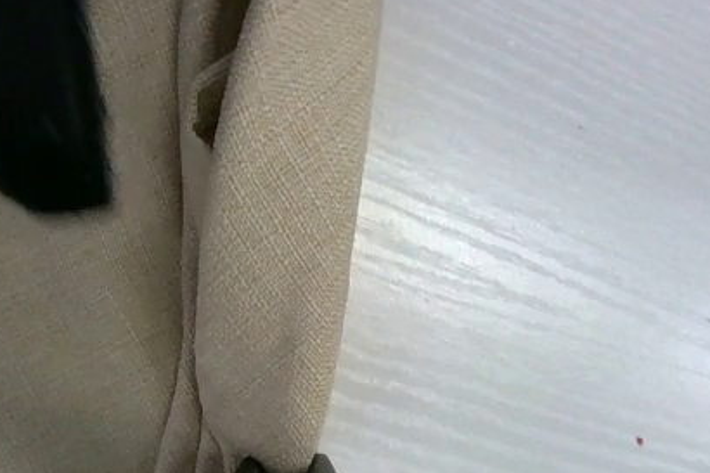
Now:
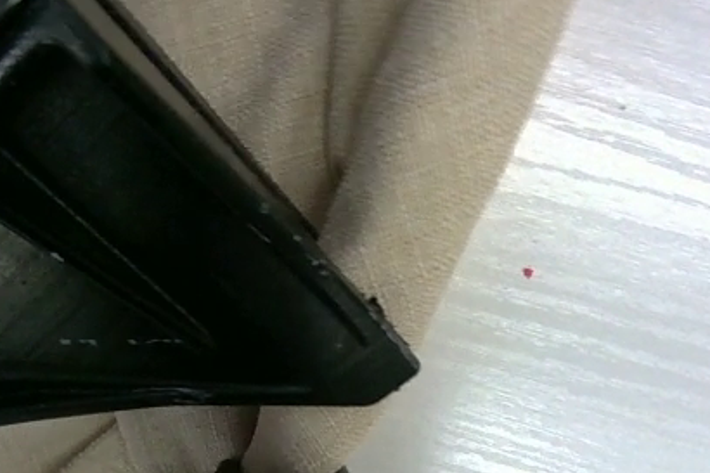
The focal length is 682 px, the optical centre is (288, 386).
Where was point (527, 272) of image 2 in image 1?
[638, 441]
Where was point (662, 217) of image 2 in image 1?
out of view
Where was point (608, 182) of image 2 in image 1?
[696, 375]
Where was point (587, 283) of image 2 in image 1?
[678, 449]
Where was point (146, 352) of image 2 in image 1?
moved
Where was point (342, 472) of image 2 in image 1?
on the gripper
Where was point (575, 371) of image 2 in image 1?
out of view
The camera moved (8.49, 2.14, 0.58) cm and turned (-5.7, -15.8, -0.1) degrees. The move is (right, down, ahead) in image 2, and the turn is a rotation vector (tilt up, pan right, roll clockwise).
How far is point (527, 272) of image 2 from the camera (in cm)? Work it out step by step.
In image 1: (638, 441)
Lens distortion: small
With the camera's turn undone = (638, 441) rotated by (5.7, 15.8, 0.1) degrees = (921, 378)
Parallax in x = 921 - 527 = 394 px
Pixels from centre = 921 - 288 = 633 px
Depth = (focal length · move right - pixels from centre · move ahead) / parallax = (682 · 8.49 - 633 · 0.58) / 394 = (5790.18 - 367.14) / 394 = 5423.04 / 394 = 13.8 cm
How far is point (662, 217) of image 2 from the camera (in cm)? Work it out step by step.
In image 1: out of view, so can't triangulate
Depth ≈ 13.1 cm
